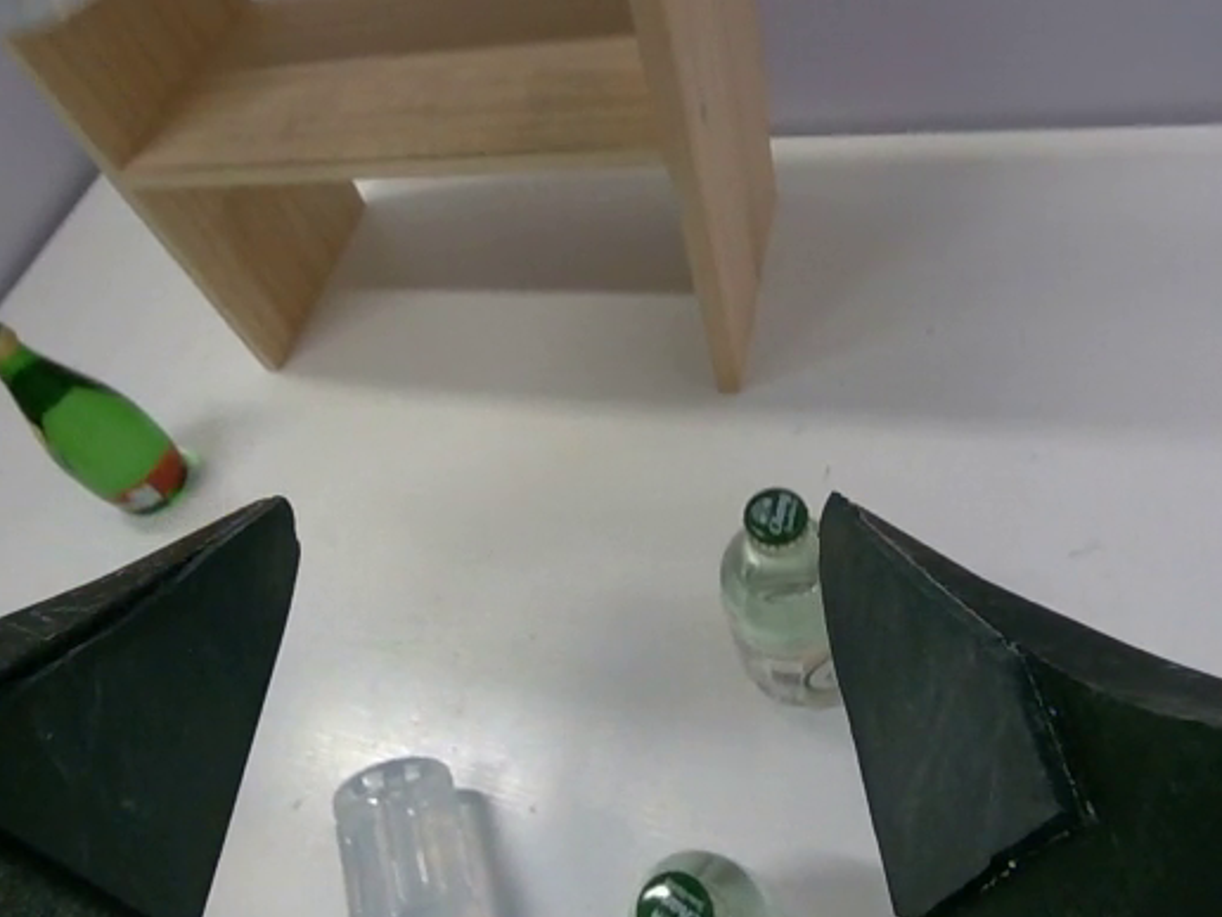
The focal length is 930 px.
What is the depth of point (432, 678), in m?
0.577
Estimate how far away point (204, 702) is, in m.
0.115
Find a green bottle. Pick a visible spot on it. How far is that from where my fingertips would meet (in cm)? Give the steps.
Where the fingertips would meet: at (551, 523), depth ~ 14.9 cm
Green bottle: at (95, 430), depth ~ 65.0 cm
Ahead = object depth - fingertip depth = 65.0 - 14.9 = 50.1 cm
Right of the fingertips ~ -33.8 cm
Down from the fingertips ~ -0.3 cm
Straight-line distance = sqrt(ahead**2 + right**2 + down**2) = sqrt(50.1**2 + (-33.8)**2 + (-0.3)**2) = 60.4 cm
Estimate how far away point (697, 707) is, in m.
0.525
